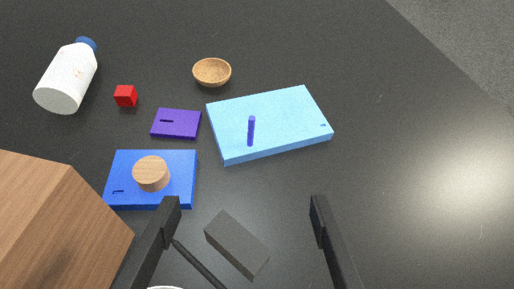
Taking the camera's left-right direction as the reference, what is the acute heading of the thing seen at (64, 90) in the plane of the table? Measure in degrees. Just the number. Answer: 88
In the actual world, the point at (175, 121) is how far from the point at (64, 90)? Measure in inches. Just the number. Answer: 5.6
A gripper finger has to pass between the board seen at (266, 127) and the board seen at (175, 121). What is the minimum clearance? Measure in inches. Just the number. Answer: 0.3
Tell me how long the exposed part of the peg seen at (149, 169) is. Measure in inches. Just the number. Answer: 0.8
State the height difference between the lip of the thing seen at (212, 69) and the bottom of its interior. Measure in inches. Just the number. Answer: 0.5
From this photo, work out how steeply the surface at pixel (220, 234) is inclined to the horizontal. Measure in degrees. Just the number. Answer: 0
